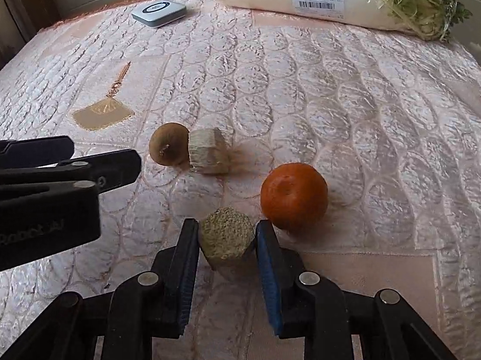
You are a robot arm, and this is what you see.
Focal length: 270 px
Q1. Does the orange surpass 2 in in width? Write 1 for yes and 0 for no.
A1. 0

